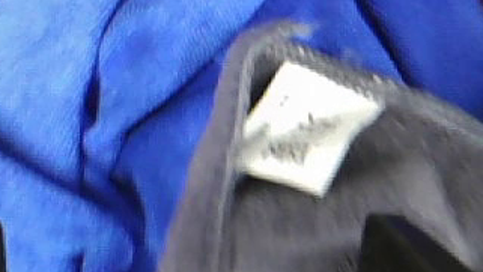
Carrying the bright blue cloth at (197, 3) to the small white label means a horizontal move to the right in the frame.
Vertical direction in the photo, the bright blue cloth at (197, 3) to the small white label: down.
